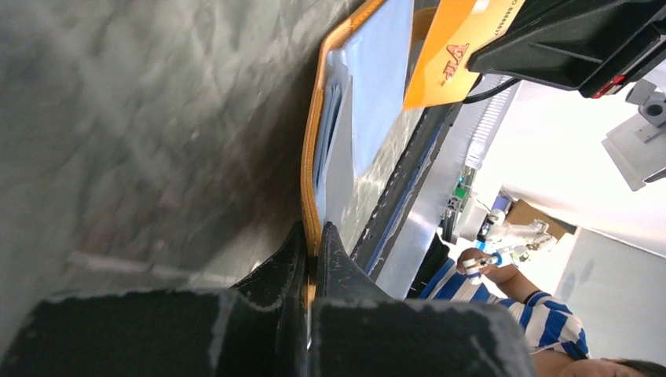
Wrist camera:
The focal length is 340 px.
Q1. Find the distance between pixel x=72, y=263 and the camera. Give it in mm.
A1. 85 millimeters.

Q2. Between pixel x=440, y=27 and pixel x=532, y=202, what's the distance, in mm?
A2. 2502 millimeters.

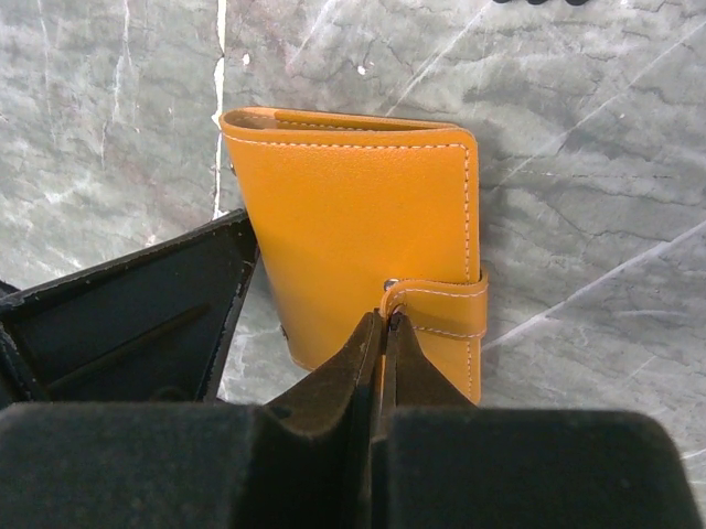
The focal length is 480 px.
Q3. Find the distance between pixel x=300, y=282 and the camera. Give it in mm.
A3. 165 millimeters.

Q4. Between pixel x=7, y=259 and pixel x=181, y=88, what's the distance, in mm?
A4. 190 millimeters.

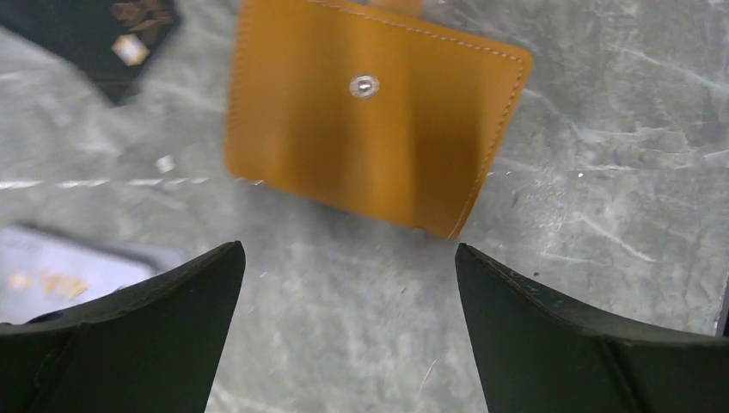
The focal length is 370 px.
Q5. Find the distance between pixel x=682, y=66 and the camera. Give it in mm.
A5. 141 millimeters.

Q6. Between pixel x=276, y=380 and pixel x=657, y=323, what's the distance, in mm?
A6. 191 millimeters.

